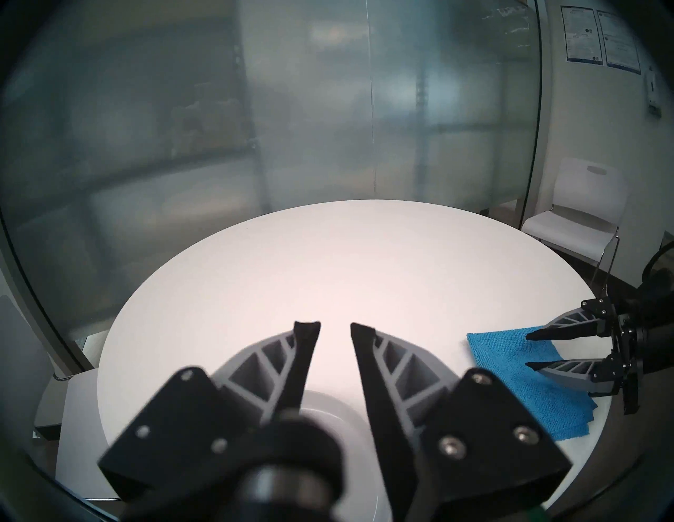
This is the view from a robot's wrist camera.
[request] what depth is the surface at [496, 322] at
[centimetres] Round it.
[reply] Depth: 35 centimetres.
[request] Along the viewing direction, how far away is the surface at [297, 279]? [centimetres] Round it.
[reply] About 49 centimetres from the camera.
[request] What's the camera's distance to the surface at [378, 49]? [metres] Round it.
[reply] Approximately 0.85 metres.
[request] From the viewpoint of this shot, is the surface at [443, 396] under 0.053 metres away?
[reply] No.
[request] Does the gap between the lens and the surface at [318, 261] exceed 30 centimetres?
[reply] Yes.
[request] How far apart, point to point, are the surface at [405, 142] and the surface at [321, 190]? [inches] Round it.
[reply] About 17 inches apart.
